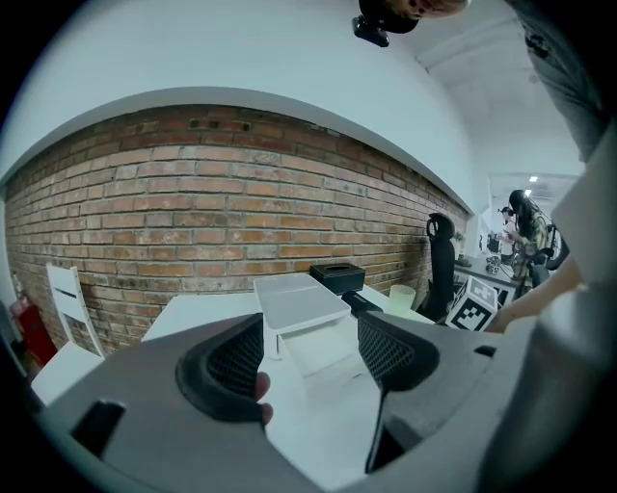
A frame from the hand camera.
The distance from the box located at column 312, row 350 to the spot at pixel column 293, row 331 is 6.3 cm.
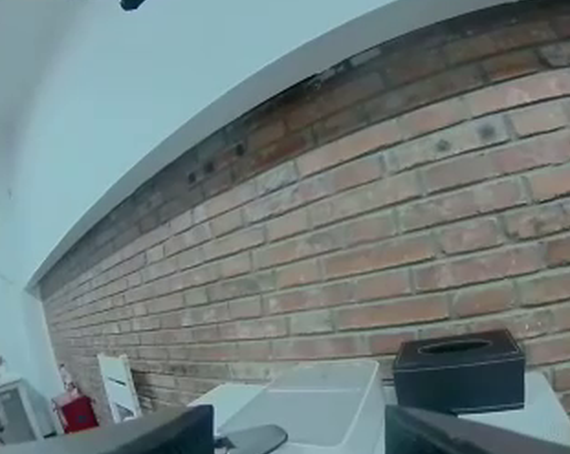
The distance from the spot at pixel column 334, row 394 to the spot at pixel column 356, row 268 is 25.5 cm.
